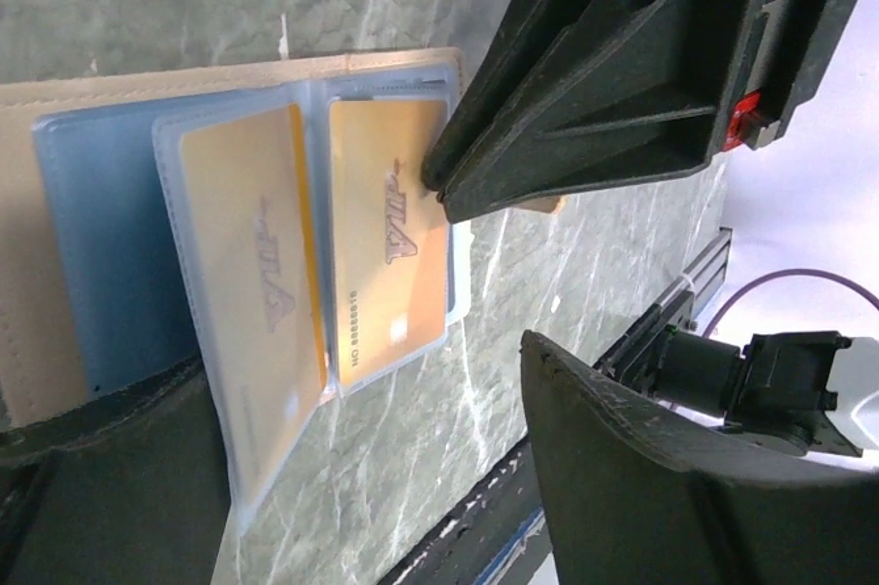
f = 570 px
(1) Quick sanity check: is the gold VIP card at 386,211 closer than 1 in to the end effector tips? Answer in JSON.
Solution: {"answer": false}
